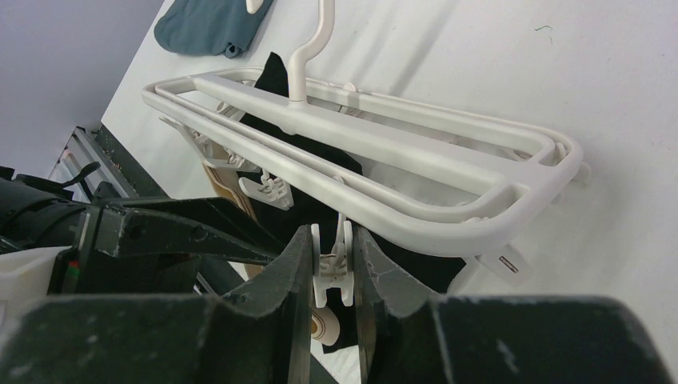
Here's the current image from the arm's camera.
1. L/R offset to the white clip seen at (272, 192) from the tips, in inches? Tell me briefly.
Something like 1.8 inches to the left.
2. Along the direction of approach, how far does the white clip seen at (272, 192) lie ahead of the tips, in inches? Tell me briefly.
Still 2.9 inches.
